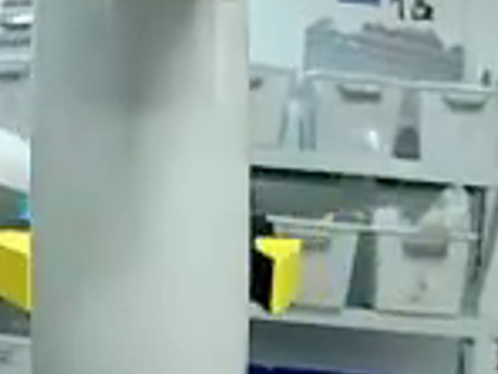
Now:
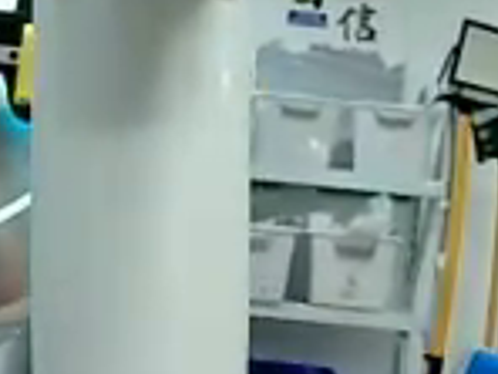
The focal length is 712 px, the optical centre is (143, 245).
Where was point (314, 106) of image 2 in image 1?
[376, 87]
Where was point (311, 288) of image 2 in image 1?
[376, 292]
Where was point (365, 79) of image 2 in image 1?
[424, 60]
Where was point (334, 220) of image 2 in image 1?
[402, 215]
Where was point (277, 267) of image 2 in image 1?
[338, 269]
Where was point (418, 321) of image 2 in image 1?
[490, 327]
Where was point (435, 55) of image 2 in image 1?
out of view
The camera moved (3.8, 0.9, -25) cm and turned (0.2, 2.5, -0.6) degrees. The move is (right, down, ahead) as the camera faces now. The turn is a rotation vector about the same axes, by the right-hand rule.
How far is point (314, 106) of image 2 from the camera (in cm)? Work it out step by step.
Same point in image 1: (376, 87)
Lens distortion: too large to triangulate
Depth ≈ 216.6 cm
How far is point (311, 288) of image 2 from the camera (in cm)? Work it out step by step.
Same point in image 1: (376, 292)
Lens distortion: too large to triangulate
Depth ≈ 213.8 cm
